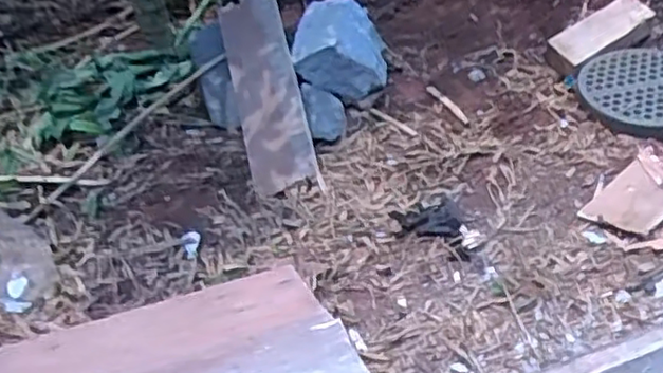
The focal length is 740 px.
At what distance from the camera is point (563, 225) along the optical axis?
730 millimetres

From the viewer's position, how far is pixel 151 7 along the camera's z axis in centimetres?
108.3

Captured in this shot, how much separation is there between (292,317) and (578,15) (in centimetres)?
65.7

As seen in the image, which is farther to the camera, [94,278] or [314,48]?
[314,48]

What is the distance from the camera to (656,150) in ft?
2.62

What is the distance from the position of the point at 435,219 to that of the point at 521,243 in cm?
9.2

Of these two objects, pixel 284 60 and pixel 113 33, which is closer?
pixel 284 60

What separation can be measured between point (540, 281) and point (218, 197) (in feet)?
1.26

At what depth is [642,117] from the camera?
33.32 inches

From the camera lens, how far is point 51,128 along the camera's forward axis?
3.087 ft

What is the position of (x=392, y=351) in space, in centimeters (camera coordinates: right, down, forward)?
(5.4, 14.6, 64.5)

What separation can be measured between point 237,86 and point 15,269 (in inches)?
12.66

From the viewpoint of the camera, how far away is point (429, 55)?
1016 mm

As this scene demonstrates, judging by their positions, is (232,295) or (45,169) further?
(45,169)

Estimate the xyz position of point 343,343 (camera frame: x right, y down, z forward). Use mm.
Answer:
(9, 122, 569)

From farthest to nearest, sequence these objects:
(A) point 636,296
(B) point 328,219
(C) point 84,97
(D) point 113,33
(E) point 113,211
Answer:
(D) point 113,33
(C) point 84,97
(E) point 113,211
(B) point 328,219
(A) point 636,296

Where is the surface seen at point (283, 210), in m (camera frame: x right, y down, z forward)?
(-0.050, 0.027, 0.818)

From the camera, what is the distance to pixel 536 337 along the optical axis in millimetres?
631

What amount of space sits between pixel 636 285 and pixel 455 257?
17.4cm

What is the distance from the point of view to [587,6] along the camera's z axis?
1.04m

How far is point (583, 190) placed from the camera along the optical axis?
775 millimetres

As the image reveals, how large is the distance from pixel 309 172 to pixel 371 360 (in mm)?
267

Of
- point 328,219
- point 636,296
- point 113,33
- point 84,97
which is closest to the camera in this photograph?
point 636,296
